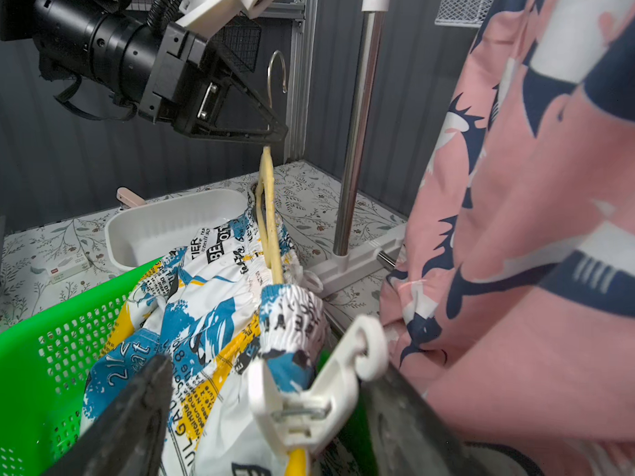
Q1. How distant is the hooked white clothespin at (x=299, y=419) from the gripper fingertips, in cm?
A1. about 1.6 cm

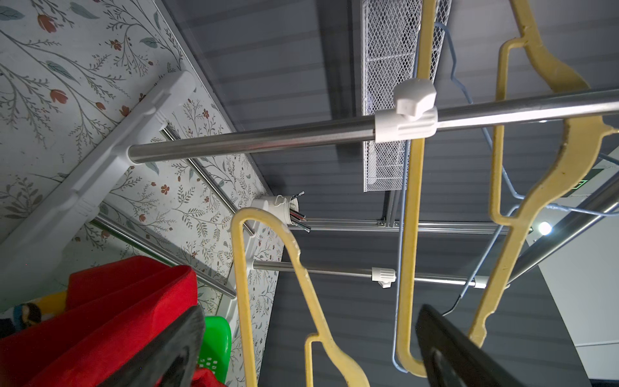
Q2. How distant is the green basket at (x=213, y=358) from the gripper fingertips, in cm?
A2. about 40.7 cm

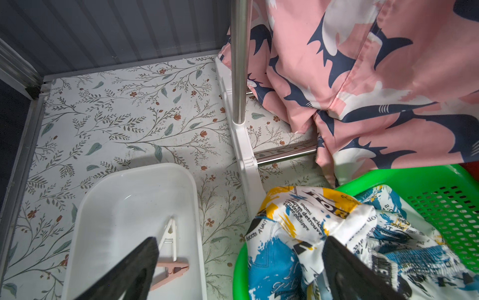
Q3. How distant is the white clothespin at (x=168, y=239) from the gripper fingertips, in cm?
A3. about 22.9 cm

